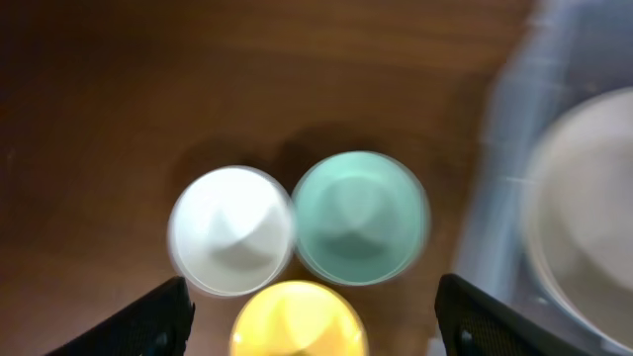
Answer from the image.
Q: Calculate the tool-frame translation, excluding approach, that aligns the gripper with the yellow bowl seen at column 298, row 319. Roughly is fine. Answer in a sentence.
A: To center the yellow bowl seen at column 298, row 319 on the tool axis, the gripper moves 2 centimeters to the left and 20 centimeters down.
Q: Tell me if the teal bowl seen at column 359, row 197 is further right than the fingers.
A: Yes
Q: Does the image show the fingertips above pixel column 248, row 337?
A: Yes.
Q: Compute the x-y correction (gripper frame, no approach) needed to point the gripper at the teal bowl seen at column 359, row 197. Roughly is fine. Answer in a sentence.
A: To center the teal bowl seen at column 359, row 197 on the tool axis, the gripper moves 4 centimeters to the right and 10 centimeters down.
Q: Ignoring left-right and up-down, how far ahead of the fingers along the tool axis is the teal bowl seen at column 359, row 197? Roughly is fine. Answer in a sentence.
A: Projected onto the approach axis, the distance from the fingertips to the teal bowl seen at column 359, row 197 comes to 23 centimeters.
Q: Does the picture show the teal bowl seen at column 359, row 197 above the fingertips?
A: Yes.
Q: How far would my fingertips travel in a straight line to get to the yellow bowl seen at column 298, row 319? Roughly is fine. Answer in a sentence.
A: Distance from the claw tips to the yellow bowl seen at column 298, row 319 is estimated at 26 centimeters.
